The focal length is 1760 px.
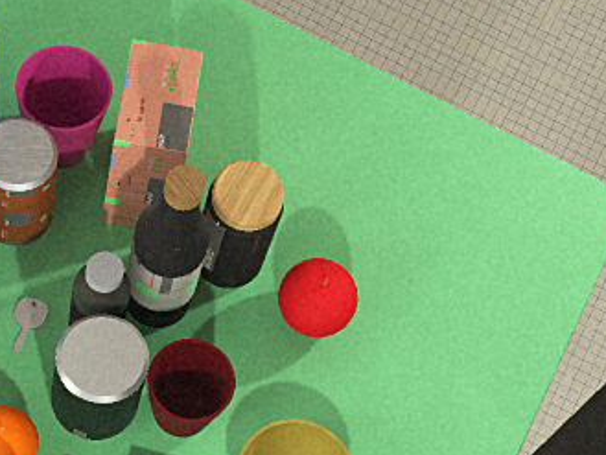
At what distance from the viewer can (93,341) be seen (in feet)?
4.498

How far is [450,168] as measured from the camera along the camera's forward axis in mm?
1612

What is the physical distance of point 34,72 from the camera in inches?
58.83

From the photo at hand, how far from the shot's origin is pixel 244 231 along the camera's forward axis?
55.80 inches

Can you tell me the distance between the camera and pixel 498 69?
275.4 centimetres

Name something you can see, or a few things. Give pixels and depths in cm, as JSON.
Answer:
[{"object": "box", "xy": [150, 128], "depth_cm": 139.6}, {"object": "key", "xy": [28, 317], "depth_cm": 148.2}, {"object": "can", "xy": [98, 376], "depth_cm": 136.0}]

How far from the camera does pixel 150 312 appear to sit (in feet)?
4.826

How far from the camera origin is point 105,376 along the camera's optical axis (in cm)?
136.1

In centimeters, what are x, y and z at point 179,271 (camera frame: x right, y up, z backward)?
(-9.8, -3.5, -138.8)

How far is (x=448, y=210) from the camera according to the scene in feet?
5.230
